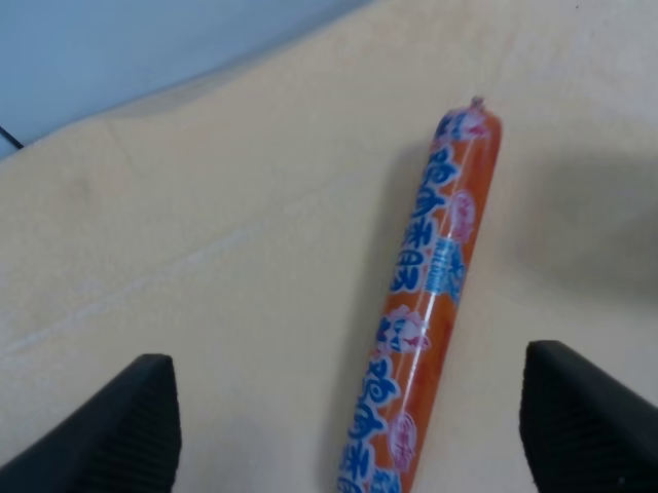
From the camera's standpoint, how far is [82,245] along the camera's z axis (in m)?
0.31

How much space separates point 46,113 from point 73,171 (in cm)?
4.0

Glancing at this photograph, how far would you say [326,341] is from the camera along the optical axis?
0.881 ft

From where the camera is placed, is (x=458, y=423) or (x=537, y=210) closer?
(x=458, y=423)

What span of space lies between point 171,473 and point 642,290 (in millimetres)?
209

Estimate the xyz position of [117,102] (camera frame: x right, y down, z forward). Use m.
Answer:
(-0.121, -0.083, 0.358)

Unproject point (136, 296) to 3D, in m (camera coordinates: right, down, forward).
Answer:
(-0.091, 0.023, 0.293)

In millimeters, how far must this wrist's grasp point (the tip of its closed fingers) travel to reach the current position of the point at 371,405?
110

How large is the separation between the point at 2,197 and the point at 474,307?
0.812 ft

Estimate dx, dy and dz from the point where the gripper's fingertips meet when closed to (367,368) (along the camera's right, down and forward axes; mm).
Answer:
(10, 18, 118)

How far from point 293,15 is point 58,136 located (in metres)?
0.15

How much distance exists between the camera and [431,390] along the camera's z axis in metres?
0.23

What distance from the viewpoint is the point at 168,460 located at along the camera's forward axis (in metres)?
0.11

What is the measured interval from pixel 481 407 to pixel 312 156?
0.462ft

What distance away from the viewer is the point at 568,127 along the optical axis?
0.29 m

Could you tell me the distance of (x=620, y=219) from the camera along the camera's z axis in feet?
0.88

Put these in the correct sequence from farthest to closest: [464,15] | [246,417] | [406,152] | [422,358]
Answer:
[464,15]
[406,152]
[246,417]
[422,358]

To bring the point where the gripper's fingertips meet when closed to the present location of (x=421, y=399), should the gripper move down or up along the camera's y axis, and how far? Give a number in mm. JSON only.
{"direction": "down", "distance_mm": 27}

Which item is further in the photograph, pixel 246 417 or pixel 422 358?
pixel 246 417

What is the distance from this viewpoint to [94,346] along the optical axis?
0.941ft

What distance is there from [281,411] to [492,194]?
0.13 meters

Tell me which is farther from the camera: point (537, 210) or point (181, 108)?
point (181, 108)

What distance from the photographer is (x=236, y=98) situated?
1.085ft

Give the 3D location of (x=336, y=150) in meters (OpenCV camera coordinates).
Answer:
(0.002, -0.048, 0.306)

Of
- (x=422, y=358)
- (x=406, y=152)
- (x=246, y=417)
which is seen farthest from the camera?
(x=406, y=152)

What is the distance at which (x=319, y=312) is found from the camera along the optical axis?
274 mm

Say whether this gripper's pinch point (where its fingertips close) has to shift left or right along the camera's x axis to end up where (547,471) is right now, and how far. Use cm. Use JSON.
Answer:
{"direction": "right", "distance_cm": 3.3}
